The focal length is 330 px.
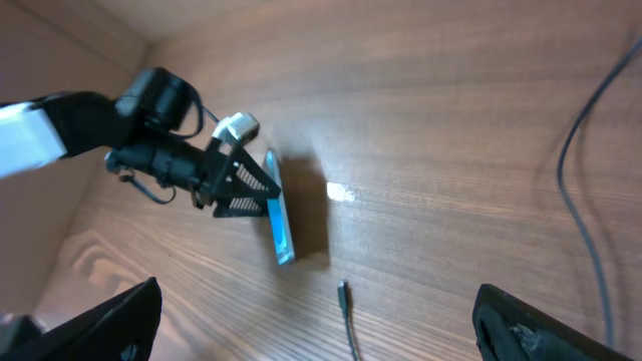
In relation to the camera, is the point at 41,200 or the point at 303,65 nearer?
the point at 303,65

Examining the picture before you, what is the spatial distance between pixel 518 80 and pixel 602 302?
22.2 centimetres

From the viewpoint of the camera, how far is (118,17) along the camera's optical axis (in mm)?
882

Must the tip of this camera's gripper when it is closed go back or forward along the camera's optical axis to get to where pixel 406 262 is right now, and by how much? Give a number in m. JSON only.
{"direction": "forward", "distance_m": 0.253}

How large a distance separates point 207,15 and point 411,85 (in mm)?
596

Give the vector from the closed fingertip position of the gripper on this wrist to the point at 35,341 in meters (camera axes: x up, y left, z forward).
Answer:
(0.004, 0.053, -0.034)

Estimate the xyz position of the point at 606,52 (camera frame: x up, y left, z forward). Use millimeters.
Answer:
(122, -277, 309)

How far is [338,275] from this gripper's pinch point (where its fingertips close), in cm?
30.3

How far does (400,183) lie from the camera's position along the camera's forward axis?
38.0 cm

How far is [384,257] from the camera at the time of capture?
0.36m

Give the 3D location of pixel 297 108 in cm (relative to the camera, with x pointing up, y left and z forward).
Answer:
(11.2, 3.3, 51.7)

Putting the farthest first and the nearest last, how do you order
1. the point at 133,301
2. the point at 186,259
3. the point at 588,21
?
the point at 186,259 → the point at 588,21 → the point at 133,301

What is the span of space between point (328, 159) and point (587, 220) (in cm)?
28.4

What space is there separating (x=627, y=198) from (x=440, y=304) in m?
0.18

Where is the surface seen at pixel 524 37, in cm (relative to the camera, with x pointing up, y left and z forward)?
(15.7, -22.9, 35.7)

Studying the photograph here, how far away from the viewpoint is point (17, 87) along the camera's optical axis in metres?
0.76

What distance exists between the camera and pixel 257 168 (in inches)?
15.15

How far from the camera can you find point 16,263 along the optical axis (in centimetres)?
76.6

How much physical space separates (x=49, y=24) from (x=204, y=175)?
0.79 metres

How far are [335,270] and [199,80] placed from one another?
0.54 meters

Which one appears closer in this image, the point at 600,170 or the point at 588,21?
the point at 600,170

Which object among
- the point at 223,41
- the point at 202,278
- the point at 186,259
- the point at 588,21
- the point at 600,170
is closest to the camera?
the point at 600,170

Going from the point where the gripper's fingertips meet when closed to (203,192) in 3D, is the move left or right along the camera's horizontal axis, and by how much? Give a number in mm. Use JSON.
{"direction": "left", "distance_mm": 128}

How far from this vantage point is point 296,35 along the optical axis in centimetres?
58.0

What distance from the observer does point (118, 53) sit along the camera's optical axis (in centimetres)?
92.2

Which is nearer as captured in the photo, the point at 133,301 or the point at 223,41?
the point at 133,301

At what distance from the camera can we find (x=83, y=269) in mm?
734
